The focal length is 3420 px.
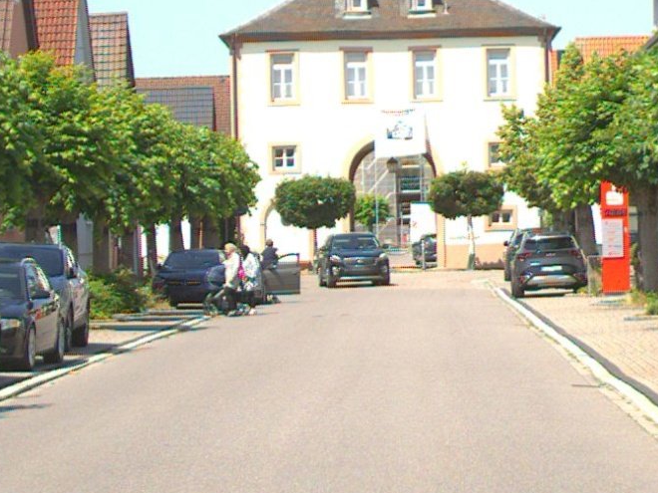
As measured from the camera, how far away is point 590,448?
25.5 m

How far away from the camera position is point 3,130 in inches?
1874

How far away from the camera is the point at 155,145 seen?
6927cm

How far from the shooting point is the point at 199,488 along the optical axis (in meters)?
22.1

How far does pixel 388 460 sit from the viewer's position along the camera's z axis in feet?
78.6

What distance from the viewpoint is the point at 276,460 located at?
24.0 metres
